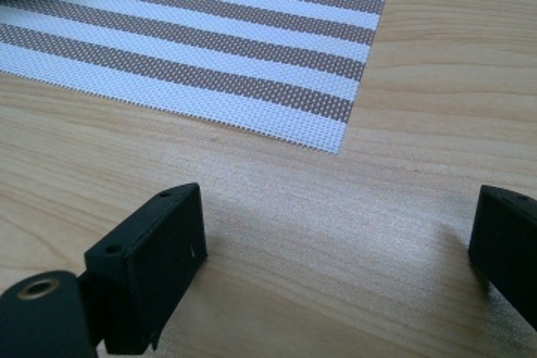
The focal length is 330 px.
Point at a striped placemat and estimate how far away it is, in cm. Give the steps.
Position in the image: (246, 63)
Edges: (20, 76), (360, 76)
Apparent size = 360 - 20 = 340 px
Real size: about 14.4 cm
Depth = focal length * real size / apparent size = 330 * 14.4 / 340 = 14.0 cm
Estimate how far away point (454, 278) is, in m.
0.097
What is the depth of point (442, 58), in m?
0.142
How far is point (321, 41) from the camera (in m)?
0.146
